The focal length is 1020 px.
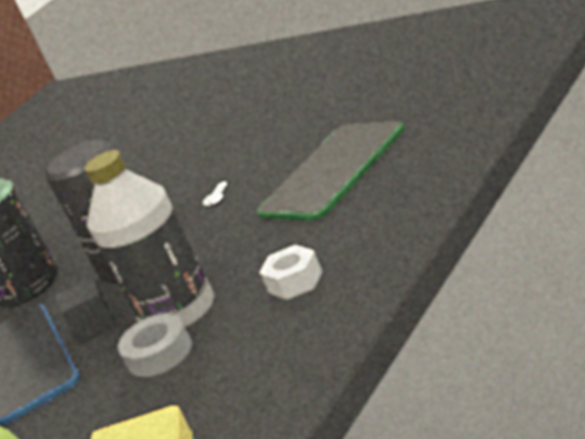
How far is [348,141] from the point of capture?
1.002 metres

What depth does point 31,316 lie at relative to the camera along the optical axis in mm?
926

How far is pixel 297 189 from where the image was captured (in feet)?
3.133

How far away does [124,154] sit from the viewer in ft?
3.995

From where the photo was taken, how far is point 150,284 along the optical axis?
31.94 inches

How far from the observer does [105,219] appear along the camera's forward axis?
31.13 inches

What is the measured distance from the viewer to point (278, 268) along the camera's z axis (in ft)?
2.740

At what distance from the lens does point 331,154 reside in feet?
3.249
